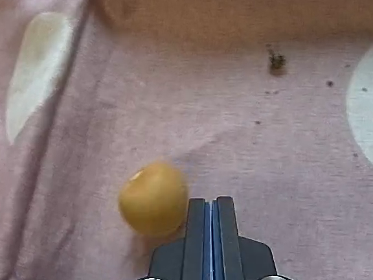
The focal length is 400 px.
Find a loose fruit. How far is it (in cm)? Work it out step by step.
Location: (151, 197)
Edges: (127, 226), (187, 182)
Span in the image = sqrt((187 - 127)^2 + (226 - 182)^2) = 74 px
Real span: about 2.8 cm
Depth = focal length * real span / span in the image = 400 * 2.8 / 74 = 15.1 cm
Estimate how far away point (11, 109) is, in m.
0.20
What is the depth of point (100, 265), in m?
0.16
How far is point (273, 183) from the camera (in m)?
0.15
